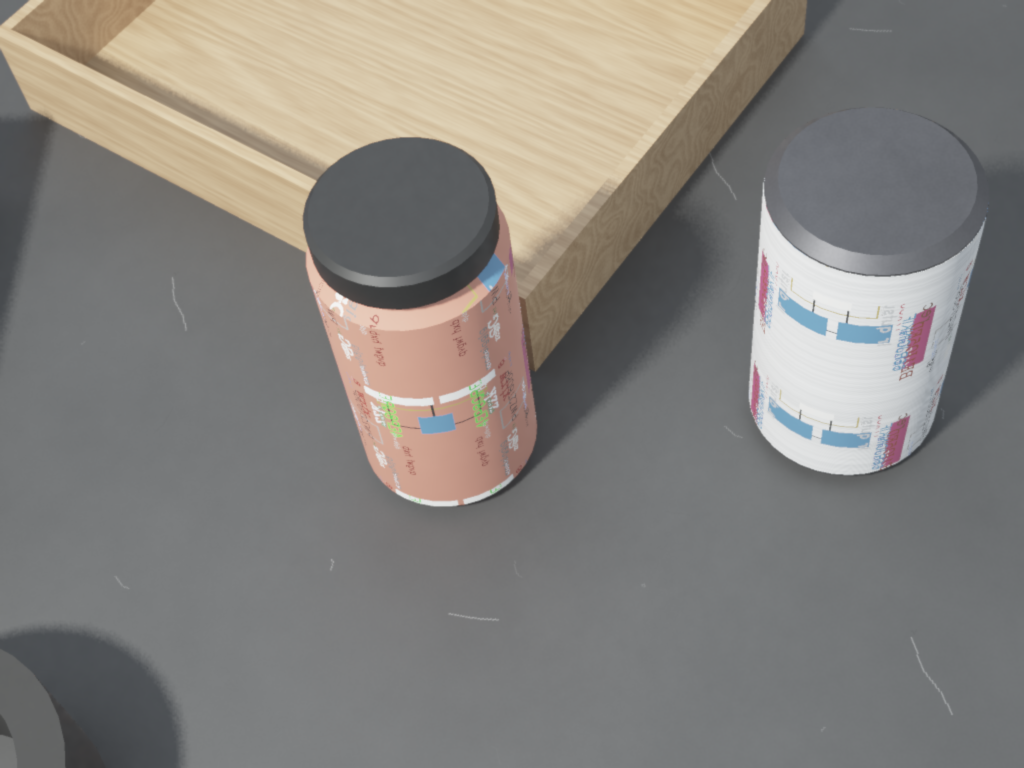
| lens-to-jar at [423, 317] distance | 0.449 m |
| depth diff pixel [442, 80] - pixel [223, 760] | 0.160 m |
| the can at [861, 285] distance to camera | 0.443 m |
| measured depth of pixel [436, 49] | 0.669 m |
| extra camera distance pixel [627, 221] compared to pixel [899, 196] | 0.136 m |
